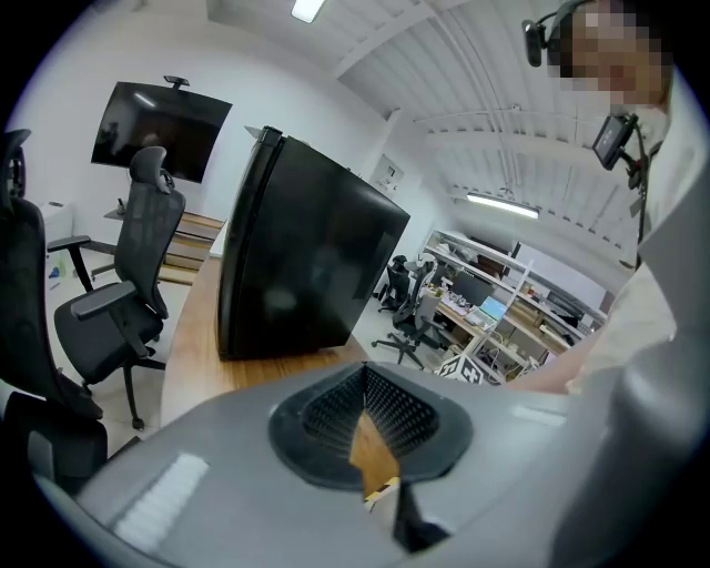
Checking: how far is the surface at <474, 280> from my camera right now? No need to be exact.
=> In camera coordinates, the surface at <474, 280> has a depth of 2.2 m.
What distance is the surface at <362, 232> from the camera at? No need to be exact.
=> The distance from the camera to the surface at <362, 232> is 0.4 m.
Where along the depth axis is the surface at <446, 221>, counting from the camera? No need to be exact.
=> The camera is separated from the surface at <446, 221> by 3.5 m.
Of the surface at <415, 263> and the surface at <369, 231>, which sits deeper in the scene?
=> For the surface at <415, 263> versus the surface at <369, 231>, the deeper object is the surface at <415, 263>.
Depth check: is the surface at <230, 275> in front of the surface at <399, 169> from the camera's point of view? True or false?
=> true
